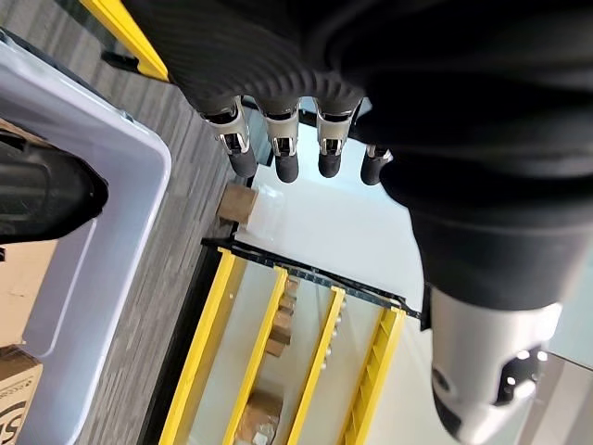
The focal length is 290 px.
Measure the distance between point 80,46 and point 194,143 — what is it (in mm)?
469

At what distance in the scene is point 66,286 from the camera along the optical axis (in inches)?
14.93

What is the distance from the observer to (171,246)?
1.141 metres

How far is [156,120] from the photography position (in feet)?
2.998

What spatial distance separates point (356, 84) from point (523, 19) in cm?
3.3

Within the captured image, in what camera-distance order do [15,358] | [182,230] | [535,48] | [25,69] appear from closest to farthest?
[535,48], [25,69], [15,358], [182,230]

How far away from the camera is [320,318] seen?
4.915 ft

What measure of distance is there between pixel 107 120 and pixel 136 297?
2.916ft

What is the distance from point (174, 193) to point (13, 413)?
86.2 centimetres

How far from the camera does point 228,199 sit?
140.9 cm

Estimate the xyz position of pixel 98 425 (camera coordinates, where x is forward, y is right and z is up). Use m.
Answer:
(1.019, -0.718, -0.654)

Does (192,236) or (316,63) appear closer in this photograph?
(316,63)

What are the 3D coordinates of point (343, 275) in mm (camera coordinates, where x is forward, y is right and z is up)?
(1557, 217, -197)

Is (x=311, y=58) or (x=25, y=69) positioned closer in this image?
(x=311, y=58)

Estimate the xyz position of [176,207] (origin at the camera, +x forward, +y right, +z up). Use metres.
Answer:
(1.103, -0.480, 0.121)

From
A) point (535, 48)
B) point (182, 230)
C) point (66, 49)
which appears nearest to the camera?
point (535, 48)

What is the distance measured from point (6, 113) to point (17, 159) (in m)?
0.067

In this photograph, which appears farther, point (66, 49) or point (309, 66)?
point (66, 49)

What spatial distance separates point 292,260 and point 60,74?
4.465 ft

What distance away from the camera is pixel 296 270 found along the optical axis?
4.709ft

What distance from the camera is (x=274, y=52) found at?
7.0 centimetres

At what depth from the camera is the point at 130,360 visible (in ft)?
3.563

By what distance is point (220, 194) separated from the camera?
138.7cm
